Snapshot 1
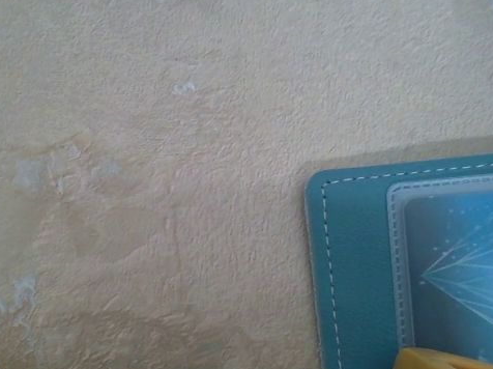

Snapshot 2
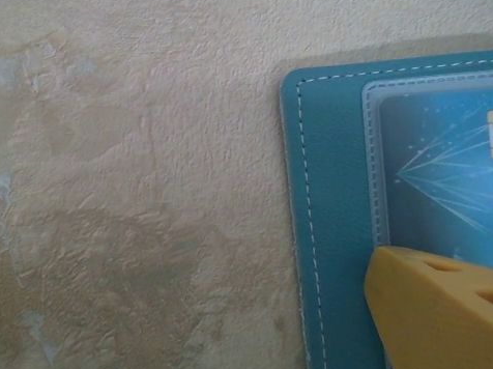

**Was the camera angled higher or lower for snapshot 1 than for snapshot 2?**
higher

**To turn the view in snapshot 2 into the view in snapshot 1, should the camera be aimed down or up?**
up

